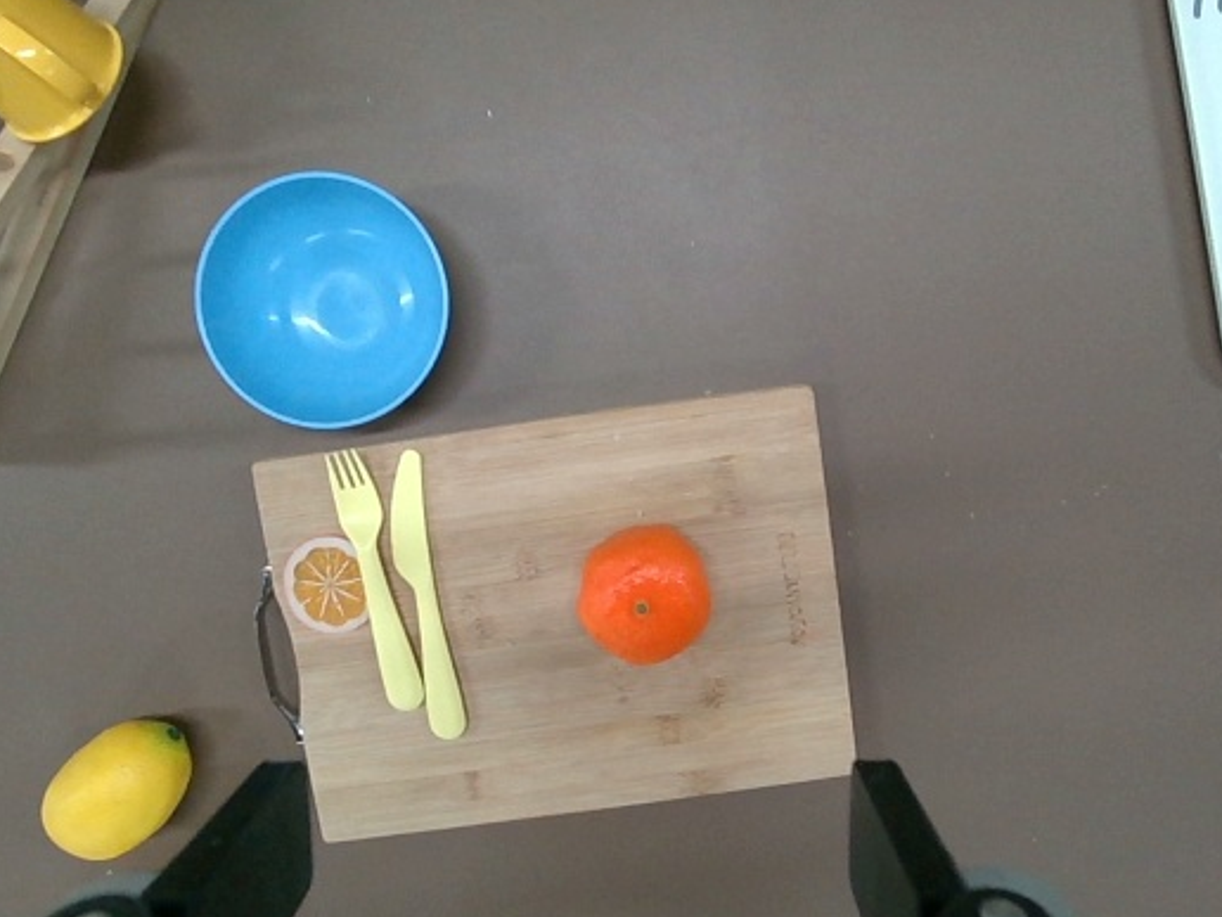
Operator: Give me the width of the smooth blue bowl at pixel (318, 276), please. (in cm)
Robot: 13.3
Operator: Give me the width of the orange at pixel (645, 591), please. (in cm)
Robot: 7.1
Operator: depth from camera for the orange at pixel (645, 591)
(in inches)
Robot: 18.8
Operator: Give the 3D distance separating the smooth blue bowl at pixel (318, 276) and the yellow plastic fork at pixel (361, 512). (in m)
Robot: 0.137
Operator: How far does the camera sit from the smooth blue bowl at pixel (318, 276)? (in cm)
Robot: 51.7
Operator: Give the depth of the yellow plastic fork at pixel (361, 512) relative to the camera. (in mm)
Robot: 527
